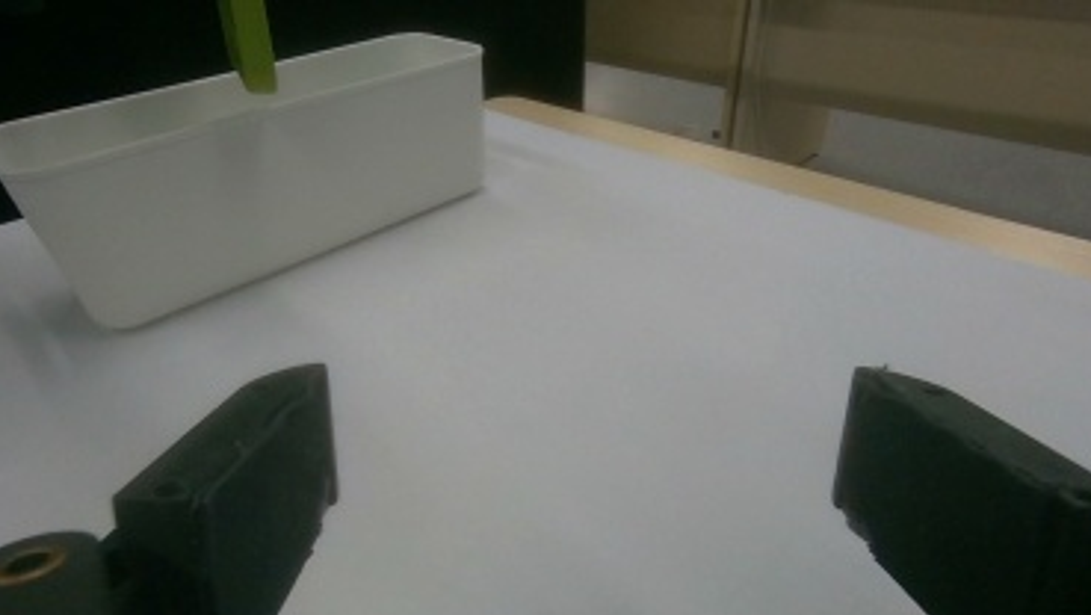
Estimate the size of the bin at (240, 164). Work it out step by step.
Actual span: about 25.7 cm
Edges: (33, 233), (483, 131)
Span in the image = sqrt((483 - 33)^2 + (233 - 131)^2) = 461 px
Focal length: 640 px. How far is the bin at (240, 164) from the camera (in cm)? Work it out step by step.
Distance from the camera = focal length * actual span / span in the image = 640 * 25.7 / 461 = 35.7 cm
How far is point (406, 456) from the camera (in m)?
0.263
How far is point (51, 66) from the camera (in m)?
0.644
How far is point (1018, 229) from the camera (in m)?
0.418
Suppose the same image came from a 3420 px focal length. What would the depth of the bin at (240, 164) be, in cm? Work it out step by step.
Distance from the camera = focal length * actual span / span in the image = 3420 * 25.7 / 461 = 190.7 cm
